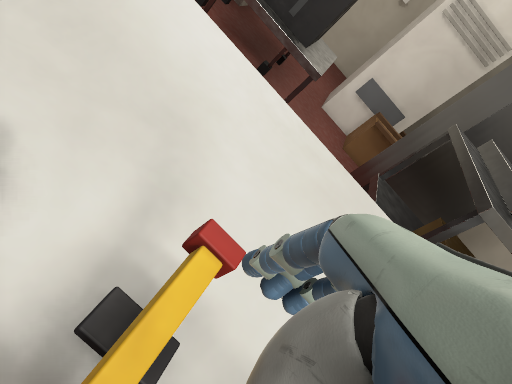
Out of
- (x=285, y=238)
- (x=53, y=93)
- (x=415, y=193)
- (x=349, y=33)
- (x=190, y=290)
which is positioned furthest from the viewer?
(x=349, y=33)

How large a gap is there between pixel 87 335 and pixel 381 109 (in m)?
3.52

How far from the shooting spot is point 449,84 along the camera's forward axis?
121.12 inches

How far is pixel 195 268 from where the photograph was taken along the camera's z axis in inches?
8.70

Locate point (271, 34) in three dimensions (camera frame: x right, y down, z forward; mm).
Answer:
(166, -1690, 3715)

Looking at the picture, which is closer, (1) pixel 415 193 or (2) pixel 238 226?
(2) pixel 238 226

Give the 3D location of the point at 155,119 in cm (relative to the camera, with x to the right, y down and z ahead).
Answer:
(-12.0, -8.7, 41.4)

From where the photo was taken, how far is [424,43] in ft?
9.82

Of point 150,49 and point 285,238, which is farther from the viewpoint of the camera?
point 150,49

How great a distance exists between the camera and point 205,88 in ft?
1.73

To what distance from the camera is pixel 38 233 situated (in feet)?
0.85

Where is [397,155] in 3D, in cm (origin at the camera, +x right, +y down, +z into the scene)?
(87.0, -22.5, 213.0)

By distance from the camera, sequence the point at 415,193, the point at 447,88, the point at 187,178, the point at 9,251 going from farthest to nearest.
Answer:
the point at 447,88 → the point at 415,193 → the point at 187,178 → the point at 9,251

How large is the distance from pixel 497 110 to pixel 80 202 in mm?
1900

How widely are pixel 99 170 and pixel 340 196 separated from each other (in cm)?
44.7

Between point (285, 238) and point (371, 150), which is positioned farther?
point (371, 150)

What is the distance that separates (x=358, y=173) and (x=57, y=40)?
223.6 cm

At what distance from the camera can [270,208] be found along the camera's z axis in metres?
0.48

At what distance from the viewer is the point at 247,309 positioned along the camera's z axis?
354 mm

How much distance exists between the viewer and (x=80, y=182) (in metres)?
0.30

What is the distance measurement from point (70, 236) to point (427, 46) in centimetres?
342.6

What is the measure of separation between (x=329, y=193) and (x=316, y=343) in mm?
566

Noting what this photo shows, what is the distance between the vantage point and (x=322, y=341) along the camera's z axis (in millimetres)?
72
